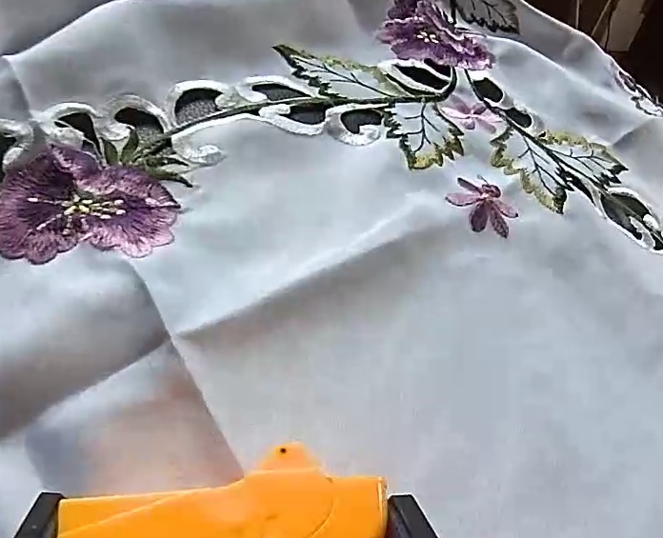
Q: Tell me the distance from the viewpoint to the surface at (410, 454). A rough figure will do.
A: roughly 0.14 meters
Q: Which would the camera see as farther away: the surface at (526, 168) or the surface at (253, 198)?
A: the surface at (526, 168)
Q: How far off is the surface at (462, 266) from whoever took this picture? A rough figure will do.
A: roughly 0.19 meters
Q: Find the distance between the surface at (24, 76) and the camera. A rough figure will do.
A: roughly 0.18 meters
